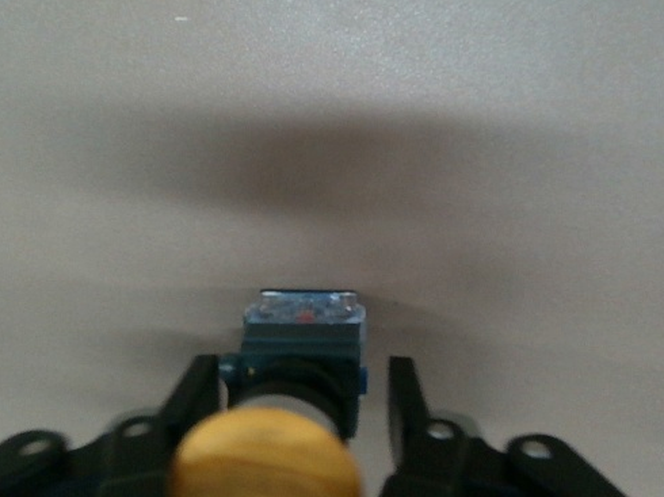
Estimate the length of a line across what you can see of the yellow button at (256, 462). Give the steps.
Physical size ≈ 3.6 cm
Edges: (174, 462), (355, 462)
Size in the image = 355 - 174 = 181 px
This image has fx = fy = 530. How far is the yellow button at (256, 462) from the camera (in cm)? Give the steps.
Depth = focal length × physical size / size in the image = 530 × 3.6 / 181 = 10.5 cm
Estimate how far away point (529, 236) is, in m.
0.170
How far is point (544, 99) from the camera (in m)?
0.161
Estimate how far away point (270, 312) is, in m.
0.161
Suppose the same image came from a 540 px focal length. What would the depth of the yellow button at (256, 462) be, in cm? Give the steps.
Depth = focal length × physical size / size in the image = 540 × 3.6 / 181 = 10.7 cm
